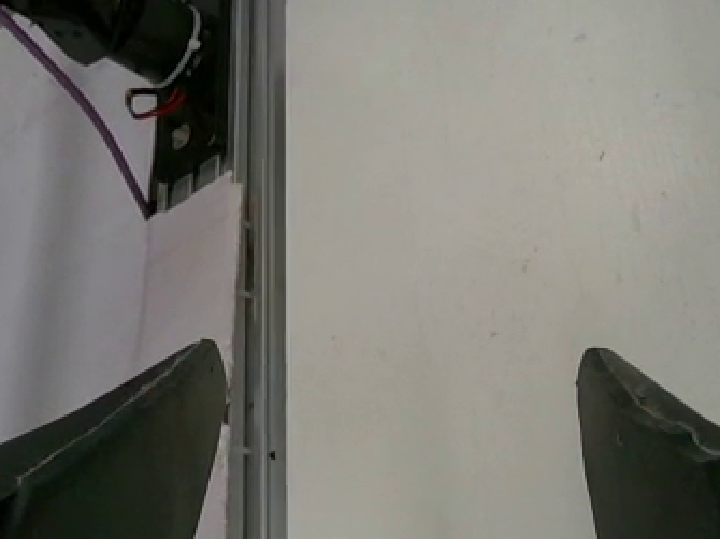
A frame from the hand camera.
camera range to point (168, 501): 4.8 in.
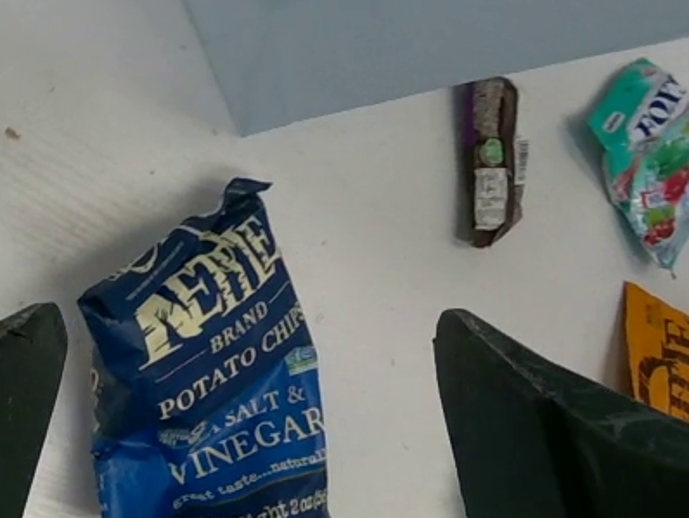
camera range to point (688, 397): 23.3 in.
